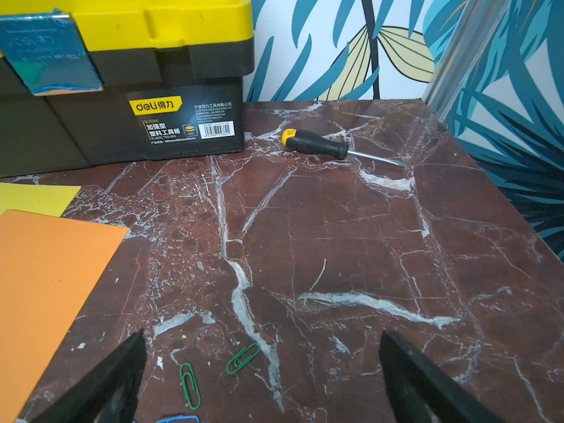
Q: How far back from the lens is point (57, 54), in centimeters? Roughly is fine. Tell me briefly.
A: The distance from the camera to point (57, 54) is 19 cm.
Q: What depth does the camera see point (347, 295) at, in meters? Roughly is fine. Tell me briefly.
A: Point (347, 295) sits 0.21 m from the camera.
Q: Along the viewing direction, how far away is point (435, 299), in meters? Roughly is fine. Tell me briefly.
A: Measured from the camera, point (435, 299) is 0.22 m away.
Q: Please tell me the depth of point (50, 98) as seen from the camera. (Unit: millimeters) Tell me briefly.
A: In this image, the depth of point (50, 98) is roughly 215 mm.
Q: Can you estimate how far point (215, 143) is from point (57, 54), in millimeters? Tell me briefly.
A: The straight-line distance between point (57, 54) and point (215, 143) is 162 mm.
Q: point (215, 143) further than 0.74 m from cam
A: no
